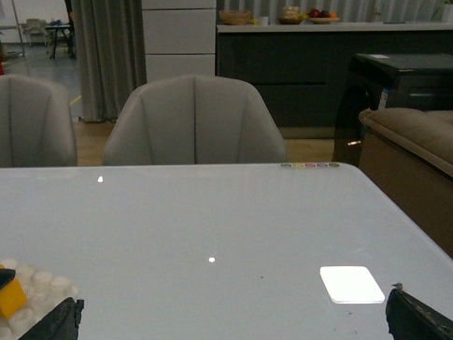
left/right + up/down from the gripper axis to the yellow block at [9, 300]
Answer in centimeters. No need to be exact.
Go 21 centimeters to the left and 22 centimeters down.
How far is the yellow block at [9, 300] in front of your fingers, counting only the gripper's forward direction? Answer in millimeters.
239 millimeters in the pointing direction.
